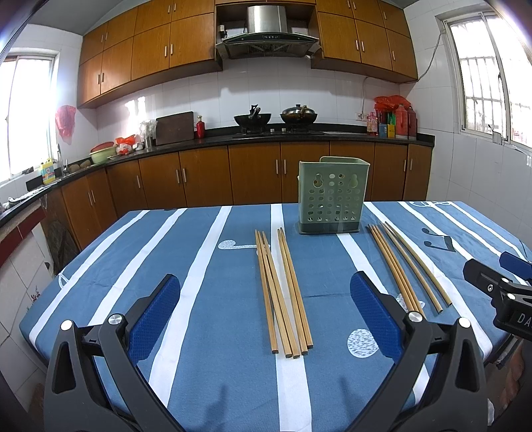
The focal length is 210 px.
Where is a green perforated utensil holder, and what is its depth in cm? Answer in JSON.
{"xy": [331, 183], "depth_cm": 35.4}
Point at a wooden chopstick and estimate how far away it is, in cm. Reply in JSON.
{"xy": [279, 236], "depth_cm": 39.3}
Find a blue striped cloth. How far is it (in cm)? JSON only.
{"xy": [211, 366], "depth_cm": 16.0}
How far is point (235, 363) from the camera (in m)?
0.166
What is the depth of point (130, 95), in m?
1.599
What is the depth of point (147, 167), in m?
1.407
